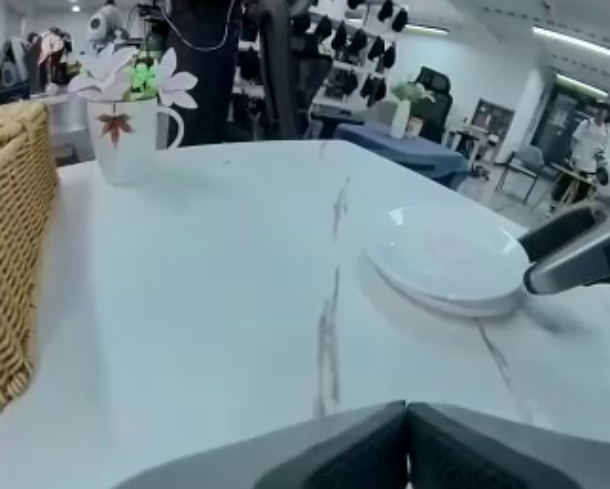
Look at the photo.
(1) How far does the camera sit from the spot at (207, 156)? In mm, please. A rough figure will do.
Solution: 443mm
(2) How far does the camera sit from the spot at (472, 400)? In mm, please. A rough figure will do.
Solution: 134mm
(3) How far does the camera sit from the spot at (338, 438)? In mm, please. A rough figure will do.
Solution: 74mm
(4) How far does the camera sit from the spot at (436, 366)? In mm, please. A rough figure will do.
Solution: 157mm
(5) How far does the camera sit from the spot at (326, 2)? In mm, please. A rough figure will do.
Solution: 2253mm
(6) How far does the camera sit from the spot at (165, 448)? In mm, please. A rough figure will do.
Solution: 116mm
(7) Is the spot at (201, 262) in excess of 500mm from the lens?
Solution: Nope
